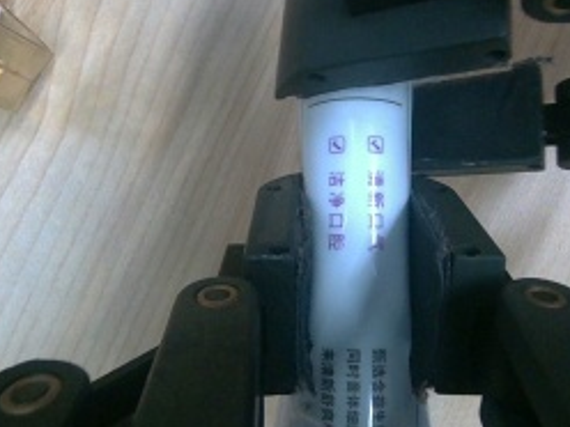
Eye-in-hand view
Let me know whether the white tube at (355,191) is farther from the camera than 4 cm.
yep
Which of these is closer to the viewer: the surface at (185,329) or the surface at (214,26)?
the surface at (185,329)
Would you say the surface at (214,329) lies more than 3.4 cm from where the camera is?
yep
Guess how far the surface at (97,166) is from the lens.
17.7 cm
Say whether the surface at (132,118) is located less than 40 cm from the camera that shot this.
yep
